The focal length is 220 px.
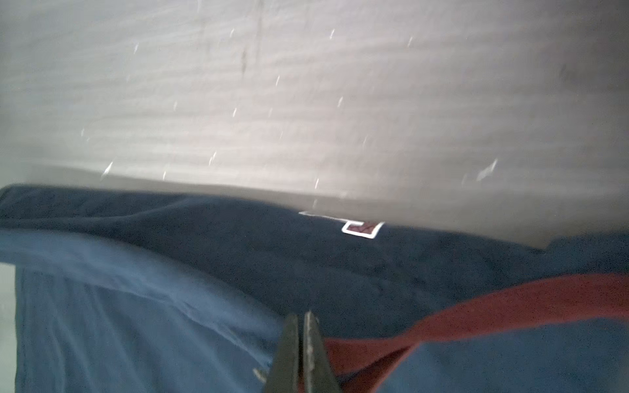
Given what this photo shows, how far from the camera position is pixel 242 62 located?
18.5 cm

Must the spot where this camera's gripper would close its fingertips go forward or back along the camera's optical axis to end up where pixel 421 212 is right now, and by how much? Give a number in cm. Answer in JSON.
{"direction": "forward", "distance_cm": 5.0}

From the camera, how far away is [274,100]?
0.176m

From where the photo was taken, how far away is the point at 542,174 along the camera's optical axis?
0.124m

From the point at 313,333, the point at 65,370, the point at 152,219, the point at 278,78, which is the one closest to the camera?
the point at 313,333

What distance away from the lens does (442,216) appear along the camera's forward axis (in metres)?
0.140

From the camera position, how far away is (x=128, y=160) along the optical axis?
0.767ft

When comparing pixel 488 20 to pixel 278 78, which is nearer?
pixel 488 20

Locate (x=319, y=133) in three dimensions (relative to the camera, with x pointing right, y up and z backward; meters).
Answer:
(0.010, 0.044, -0.165)

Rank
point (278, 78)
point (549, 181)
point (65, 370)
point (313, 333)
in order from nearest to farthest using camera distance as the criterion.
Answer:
point (313, 333), point (549, 181), point (278, 78), point (65, 370)

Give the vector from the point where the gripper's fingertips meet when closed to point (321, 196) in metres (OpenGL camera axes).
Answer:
(0.013, 0.051, -0.072)

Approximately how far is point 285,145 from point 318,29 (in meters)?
0.083

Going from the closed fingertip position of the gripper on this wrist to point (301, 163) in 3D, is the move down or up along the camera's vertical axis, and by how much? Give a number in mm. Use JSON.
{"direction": "up", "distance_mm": 74}

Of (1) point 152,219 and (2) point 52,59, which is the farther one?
(2) point 52,59

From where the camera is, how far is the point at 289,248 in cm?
16.7

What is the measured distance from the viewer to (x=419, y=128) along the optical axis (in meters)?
0.143

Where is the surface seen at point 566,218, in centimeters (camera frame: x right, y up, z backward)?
(14.4, -1.1, -12.1)

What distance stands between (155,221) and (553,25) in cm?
31.1

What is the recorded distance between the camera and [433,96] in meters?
0.140

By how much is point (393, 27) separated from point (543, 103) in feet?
0.315

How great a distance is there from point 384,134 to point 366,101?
25 mm

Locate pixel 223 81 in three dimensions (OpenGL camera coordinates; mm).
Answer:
(-71, 93, -191)

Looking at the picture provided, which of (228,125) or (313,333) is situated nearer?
(313,333)

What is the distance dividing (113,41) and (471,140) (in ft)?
1.138

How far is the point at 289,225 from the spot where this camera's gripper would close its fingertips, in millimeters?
82

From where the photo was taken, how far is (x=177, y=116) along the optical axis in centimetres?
21.0

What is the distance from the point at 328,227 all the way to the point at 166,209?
0.153m
